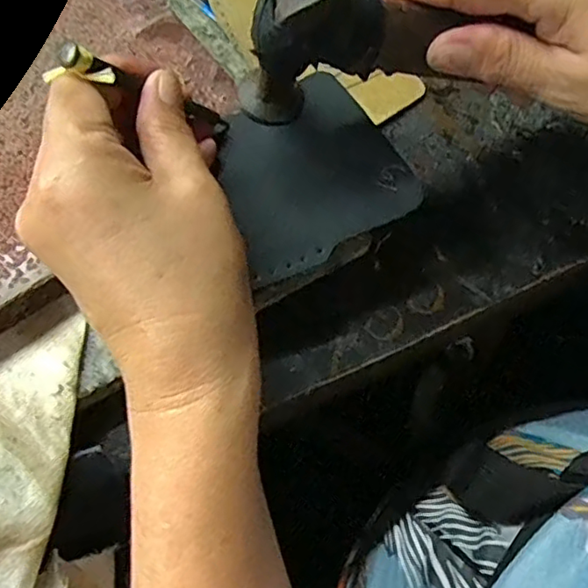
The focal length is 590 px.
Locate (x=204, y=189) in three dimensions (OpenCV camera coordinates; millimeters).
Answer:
(-30, -35, 201)

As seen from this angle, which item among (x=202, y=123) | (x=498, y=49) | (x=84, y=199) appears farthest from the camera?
(x=202, y=123)

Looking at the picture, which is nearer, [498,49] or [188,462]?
[188,462]

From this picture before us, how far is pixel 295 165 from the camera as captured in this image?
10.55 inches

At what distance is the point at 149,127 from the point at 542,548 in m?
0.226

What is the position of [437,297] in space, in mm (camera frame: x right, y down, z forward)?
(70, 2, 291)

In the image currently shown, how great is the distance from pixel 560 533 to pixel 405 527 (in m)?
0.122

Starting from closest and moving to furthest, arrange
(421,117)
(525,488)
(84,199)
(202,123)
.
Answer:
(84,199) → (202,123) → (525,488) → (421,117)

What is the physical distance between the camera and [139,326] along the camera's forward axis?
0.189 meters

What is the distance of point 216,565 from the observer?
18.9 centimetres

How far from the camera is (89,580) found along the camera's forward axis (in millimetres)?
282

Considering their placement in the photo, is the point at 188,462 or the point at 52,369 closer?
the point at 188,462

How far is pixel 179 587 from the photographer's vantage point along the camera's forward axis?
0.189m

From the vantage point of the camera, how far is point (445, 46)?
0.754ft

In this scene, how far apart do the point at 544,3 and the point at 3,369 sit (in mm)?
252

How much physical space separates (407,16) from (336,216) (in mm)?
84

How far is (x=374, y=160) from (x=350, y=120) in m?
0.023

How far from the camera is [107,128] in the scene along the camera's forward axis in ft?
0.644

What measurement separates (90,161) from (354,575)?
0.298m

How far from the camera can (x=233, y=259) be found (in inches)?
7.86

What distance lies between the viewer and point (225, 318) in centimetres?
19.4

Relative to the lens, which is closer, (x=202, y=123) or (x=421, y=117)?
(x=202, y=123)

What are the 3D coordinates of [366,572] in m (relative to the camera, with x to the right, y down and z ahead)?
(0.043, 0.167, 0.355)
